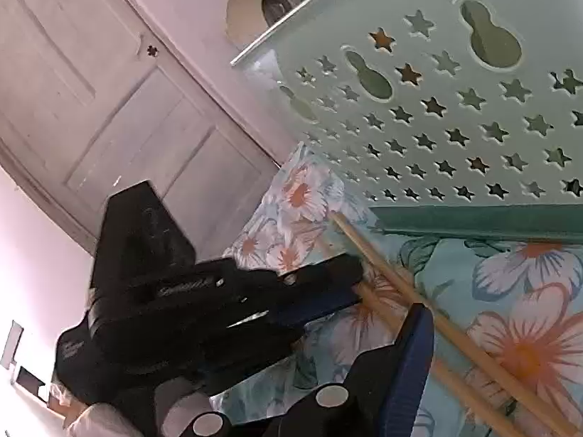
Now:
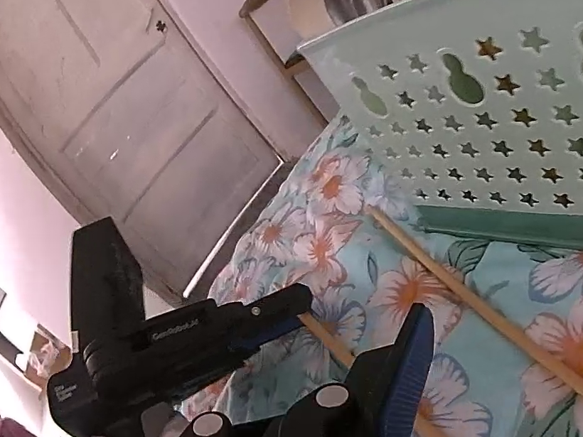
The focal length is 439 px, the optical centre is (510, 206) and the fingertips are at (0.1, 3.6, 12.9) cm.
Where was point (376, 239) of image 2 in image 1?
[336, 244]
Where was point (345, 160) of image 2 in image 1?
[311, 168]
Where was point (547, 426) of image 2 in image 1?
[486, 433]
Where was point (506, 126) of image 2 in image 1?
[421, 118]
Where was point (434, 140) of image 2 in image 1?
[364, 140]
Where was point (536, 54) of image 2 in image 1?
[426, 38]
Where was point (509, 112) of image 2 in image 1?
[420, 103]
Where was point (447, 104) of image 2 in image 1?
[364, 103]
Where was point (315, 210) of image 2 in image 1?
[284, 220]
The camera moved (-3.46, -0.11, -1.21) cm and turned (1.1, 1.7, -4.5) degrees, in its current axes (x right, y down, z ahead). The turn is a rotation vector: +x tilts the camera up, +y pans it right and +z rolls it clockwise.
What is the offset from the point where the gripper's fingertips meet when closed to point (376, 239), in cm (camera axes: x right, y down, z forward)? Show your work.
In image 1: (336, 244)
Lens distortion: too large to triangulate
Estimated depth ≈ 27.4 cm
Right of the camera ≈ -8.7 cm
Down from the camera ≈ 2.1 cm
Offset = (right, down, depth) − fingertips = (-8.7, 2.1, 27.4) − (0.1, 3.6, 12.9) = (-8.8, -1.5, 14.5) cm
Is that point where the fingertips would close? no
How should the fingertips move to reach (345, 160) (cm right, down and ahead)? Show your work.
In image 1: (311, 168)
Lens distortion: too large to triangulate
Estimated depth ≈ 33.7 cm
Right of the camera ≈ -13.4 cm
Down from the camera ≈ -3.7 cm
Offset = (right, down, depth) − fingertips = (-13.4, -3.7, 33.7) − (0.1, 3.6, 12.9) = (-13.5, -7.3, 20.8) cm
Is that point where the fingertips would close? no
